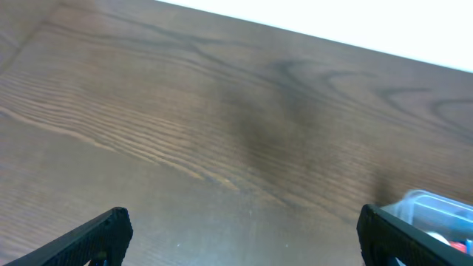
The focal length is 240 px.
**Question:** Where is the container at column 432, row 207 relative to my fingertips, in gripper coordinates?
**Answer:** right 30.0 cm, down 19.2 cm, forward 20.8 cm

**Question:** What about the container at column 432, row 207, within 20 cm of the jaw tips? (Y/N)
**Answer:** N

